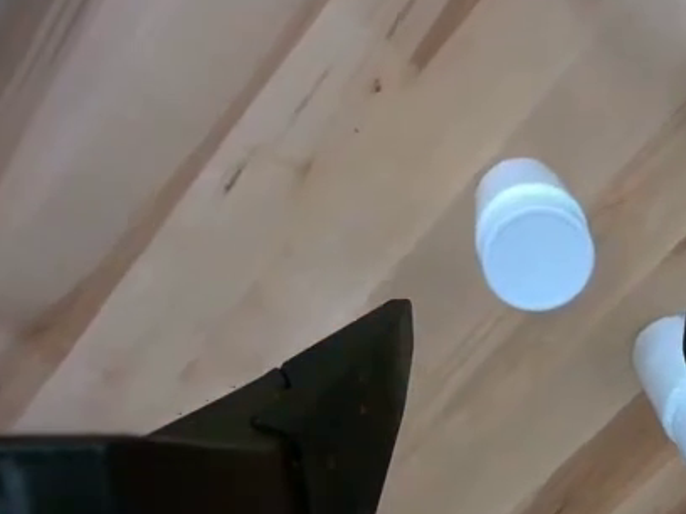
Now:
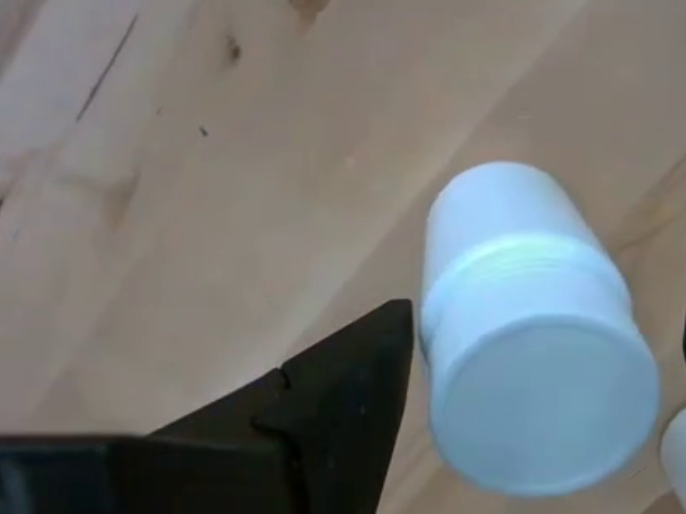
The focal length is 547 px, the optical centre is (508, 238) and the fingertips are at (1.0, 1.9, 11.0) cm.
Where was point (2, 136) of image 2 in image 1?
[248, 132]
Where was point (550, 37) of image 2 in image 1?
[553, 82]
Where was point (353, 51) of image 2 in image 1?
[443, 88]
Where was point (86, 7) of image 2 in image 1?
[304, 63]
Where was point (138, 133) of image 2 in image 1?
[320, 133]
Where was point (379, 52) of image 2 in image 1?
[456, 90]
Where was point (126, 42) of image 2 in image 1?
[321, 83]
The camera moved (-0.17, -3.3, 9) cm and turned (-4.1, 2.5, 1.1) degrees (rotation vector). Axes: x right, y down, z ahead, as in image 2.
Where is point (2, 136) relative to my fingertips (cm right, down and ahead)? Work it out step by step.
Match in image 1: (248, 132)
Lens distortion: small
Without the rotation = (248, 132) rotated by (4.1, -2.5, -1.1) degrees = (211, 93)
Parallax in x = 211 - 2 = 209 px
Pixels from centre = 211 - 508 = -297 px
Depth = (focal length · move right - pixels from centre · move ahead) / parallax = (547 · (-0.17) - (-297) · 9) / 209 = (-92.99 - (-2673)) / 209 = 2580.01 / 209 = 12.3 cm
Right of the camera ≈ -11.6 cm
Down from the camera ≈ -2.3 cm
From the fingertips = (right, down, depth) - fingertips = (-11.6, -2.3, 12.3) - (1.0, 1.9, 11.0) = (-12.6, -4.2, 1.3) cm
Is that point where the fingertips would close? no
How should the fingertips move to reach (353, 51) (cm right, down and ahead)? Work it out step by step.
Match in image 1: (443, 88)
Lens distortion: small
Without the rotation = (443, 88) rotated by (4.1, -2.5, -1.1) degrees = (414, 45)
Parallax in x = 414 - 353 = 61 px
Pixels from centre = 414 - 508 = -94 px
Depth = (focal length · move right - pixels from centre · move ahead) / parallax = (547 · (-0.17) - (-94) · 9) / 61 = (-92.99 - (-846)) / 61 = 753.01 / 61 = 12.3 cm
Right of the camera = (x - centre x) · depth / focal length = (353 - 508) · 12.3 / 547 = -3.5 cm
Down from the camera = (y - centre y) · depth / focal length = (51 - 238) · 12.3 / 547 = -4.2 cm
From the fingertips = (right, down, depth) - fingertips = (-3.5, -4.2, 12.3) - (1.0, 1.9, 11.0) = (-4.5, -6.1, 1.3) cm
Is that point where the fingertips would close? no
